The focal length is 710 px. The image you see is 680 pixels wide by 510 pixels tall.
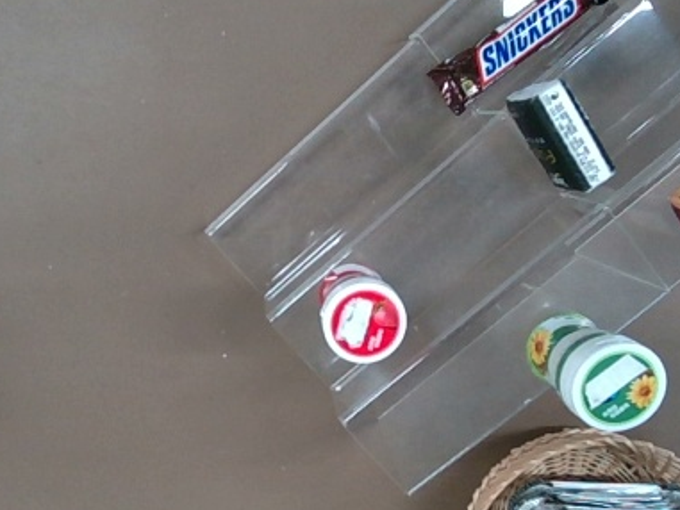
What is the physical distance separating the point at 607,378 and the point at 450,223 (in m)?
0.248

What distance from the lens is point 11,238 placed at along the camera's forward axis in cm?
58.8

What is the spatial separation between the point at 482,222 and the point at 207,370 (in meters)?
0.270

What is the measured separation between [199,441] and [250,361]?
0.300 ft

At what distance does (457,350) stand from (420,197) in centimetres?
13.2

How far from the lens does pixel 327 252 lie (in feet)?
1.970

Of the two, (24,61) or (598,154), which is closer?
(598,154)

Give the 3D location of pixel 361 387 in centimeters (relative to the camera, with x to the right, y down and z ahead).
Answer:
(1.8, 11.5, 61.2)

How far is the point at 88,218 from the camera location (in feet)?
1.935

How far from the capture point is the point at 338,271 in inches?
17.84

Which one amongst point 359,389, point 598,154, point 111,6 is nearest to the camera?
point 598,154

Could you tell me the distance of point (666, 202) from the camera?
0.586m

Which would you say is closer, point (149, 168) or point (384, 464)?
point (149, 168)

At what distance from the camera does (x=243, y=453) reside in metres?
0.632

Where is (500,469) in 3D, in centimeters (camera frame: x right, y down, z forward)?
(13.8, 18.5, 61.3)

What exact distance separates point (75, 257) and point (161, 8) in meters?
0.216

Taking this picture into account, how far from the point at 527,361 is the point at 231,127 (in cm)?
29.5

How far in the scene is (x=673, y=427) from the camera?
26.02 inches

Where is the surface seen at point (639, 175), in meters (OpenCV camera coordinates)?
(0.232, -0.060, 0.589)

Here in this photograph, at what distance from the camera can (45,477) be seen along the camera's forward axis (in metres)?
0.625

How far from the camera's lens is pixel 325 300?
0.419m

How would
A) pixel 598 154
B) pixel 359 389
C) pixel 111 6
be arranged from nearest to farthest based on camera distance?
pixel 598 154, pixel 111 6, pixel 359 389

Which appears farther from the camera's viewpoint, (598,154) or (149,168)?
(149,168)
